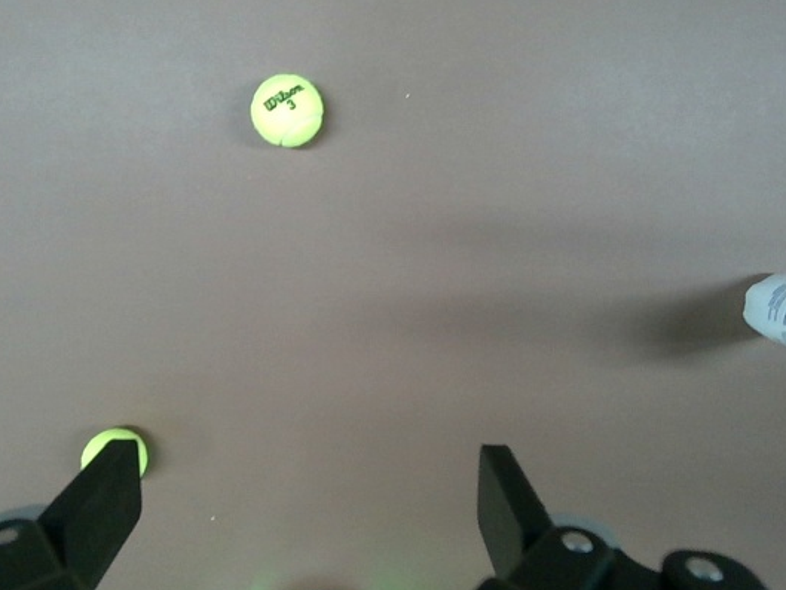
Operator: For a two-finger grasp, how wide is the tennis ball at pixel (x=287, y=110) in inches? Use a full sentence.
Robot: The estimated width of the tennis ball at pixel (x=287, y=110) is 2.6 in.
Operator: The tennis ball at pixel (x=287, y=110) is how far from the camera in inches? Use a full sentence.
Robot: The tennis ball at pixel (x=287, y=110) is at a depth of 20.9 in.
